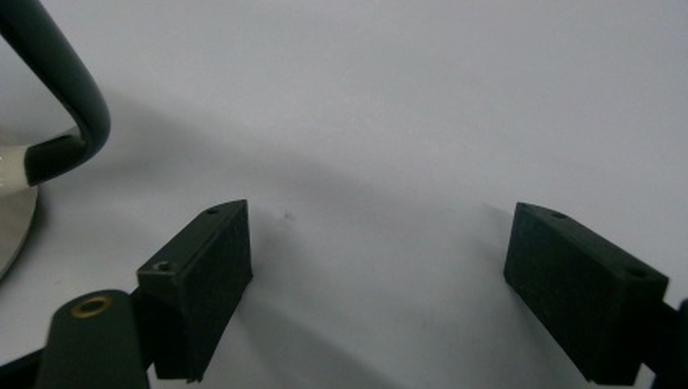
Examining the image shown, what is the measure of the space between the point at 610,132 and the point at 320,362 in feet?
0.420

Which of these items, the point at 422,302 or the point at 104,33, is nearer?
the point at 422,302

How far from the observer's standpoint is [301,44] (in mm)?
151

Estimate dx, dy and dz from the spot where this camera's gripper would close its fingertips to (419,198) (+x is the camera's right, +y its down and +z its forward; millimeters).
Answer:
(16, -5, 1)

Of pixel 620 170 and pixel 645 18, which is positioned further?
pixel 645 18

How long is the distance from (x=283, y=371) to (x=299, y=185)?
2.17 inches

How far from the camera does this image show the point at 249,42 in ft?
0.499

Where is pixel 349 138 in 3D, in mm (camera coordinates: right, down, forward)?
(2, -20, 126)

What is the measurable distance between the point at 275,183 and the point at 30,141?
9.1 centimetres

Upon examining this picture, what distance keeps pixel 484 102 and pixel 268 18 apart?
0.336 ft

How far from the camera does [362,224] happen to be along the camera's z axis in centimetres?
10.9

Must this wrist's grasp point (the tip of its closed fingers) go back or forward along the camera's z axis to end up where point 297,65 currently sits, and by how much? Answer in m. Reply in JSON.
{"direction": "forward", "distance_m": 0.032}

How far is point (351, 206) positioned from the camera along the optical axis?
4.42 inches

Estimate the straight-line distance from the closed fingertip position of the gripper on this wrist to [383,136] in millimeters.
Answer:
31

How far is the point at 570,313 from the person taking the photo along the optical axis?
0.068 meters

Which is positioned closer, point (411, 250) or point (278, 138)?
point (411, 250)

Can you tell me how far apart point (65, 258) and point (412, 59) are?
141 mm

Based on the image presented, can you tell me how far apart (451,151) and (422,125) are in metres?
0.015

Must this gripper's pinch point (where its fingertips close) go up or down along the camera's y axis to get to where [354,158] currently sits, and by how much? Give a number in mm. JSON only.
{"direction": "up", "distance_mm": 19}

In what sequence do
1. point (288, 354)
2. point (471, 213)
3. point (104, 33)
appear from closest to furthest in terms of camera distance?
point (288, 354) < point (471, 213) < point (104, 33)

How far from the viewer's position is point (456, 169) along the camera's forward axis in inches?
4.70

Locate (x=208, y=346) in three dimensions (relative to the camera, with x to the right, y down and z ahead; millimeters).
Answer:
(-25, 28, 65)

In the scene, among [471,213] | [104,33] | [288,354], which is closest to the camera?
[288,354]

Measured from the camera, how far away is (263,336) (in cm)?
9.3

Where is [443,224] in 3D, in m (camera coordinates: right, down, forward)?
(0.031, 0.009, 0.109)

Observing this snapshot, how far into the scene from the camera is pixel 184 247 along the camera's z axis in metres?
0.064

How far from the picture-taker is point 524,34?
15.5cm
